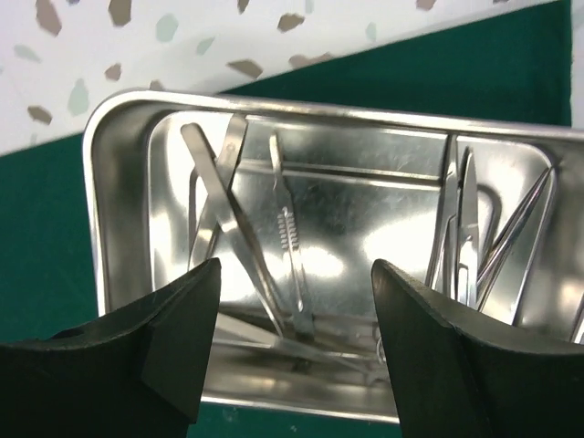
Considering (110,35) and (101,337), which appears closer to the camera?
(101,337)

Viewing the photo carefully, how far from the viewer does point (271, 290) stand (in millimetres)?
221

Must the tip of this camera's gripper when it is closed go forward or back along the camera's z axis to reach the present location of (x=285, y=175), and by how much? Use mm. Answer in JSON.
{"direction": "forward", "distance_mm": 50}

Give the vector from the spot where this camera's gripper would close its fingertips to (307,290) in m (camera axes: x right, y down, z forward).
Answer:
(0.007, 0.022, 0.070)

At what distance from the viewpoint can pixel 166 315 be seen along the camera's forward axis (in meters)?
0.088

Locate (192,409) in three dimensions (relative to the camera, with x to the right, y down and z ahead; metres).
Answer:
(-0.033, 0.057, 0.110)

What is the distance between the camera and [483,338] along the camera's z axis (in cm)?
6.9

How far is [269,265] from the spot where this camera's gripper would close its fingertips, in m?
0.069

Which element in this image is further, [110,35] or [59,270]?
[59,270]

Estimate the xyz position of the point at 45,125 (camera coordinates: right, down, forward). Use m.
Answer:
(-0.144, -0.056, 0.201)

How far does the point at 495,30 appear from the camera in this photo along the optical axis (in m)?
0.170

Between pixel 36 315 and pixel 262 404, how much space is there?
16.4cm

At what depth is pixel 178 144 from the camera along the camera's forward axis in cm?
19.7

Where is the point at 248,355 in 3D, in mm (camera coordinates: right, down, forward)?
(-33, 86, 235)

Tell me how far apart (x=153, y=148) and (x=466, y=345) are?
18.4cm

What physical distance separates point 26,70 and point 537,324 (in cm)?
32.0

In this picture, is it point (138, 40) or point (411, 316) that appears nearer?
point (411, 316)

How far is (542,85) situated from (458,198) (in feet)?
0.220

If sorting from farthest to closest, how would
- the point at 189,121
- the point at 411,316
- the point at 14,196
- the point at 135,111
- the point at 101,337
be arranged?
the point at 14,196
the point at 189,121
the point at 135,111
the point at 411,316
the point at 101,337

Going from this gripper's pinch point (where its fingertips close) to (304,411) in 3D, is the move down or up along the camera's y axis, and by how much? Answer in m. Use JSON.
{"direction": "down", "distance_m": 0.088}

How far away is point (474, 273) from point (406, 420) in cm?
12.8

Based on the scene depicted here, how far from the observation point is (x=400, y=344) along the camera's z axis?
109mm

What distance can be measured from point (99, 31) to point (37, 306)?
178 millimetres

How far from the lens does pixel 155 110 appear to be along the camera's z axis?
6.99 inches

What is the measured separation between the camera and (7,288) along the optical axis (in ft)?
0.768

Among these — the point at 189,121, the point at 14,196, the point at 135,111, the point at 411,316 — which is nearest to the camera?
the point at 411,316

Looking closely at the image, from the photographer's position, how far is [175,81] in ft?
0.623
